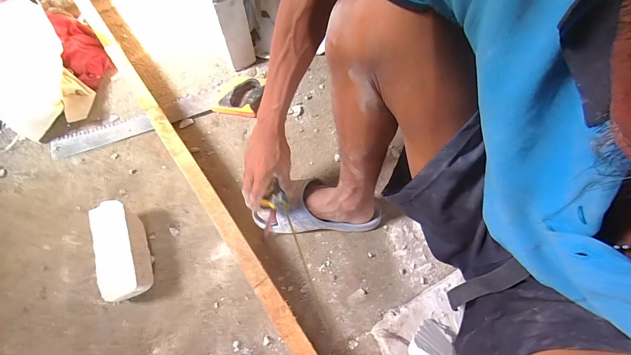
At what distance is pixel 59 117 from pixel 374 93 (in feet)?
2.83

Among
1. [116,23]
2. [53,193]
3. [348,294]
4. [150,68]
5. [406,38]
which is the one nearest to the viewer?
[406,38]

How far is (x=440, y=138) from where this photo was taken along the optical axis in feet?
1.06

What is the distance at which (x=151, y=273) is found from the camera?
1.892 feet

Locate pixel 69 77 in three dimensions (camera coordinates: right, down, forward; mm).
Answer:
(-653, -265, 780)

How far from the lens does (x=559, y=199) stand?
20.8 cm

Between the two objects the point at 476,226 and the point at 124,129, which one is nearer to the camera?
the point at 476,226

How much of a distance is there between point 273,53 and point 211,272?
0.44 meters

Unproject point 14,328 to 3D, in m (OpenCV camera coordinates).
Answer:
(-0.572, 0.287, 0.558)

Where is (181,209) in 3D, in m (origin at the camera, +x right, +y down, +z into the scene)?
(-0.304, 0.072, 0.669)

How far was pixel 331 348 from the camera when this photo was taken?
1.775 feet

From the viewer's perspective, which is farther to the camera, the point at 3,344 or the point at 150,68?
the point at 150,68

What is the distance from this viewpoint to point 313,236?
63.3cm

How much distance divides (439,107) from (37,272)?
81.0cm

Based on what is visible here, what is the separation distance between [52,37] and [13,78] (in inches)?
5.77

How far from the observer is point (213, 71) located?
0.86 m

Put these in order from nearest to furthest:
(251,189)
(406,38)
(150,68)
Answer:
(406,38) → (251,189) → (150,68)

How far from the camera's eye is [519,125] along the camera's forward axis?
0.19 metres

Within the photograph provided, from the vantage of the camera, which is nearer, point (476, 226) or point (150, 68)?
point (476, 226)

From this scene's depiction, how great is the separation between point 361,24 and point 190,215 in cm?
56.4

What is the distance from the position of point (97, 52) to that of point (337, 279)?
0.90 m

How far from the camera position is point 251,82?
2.652ft

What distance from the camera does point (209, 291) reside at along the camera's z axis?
58.2cm
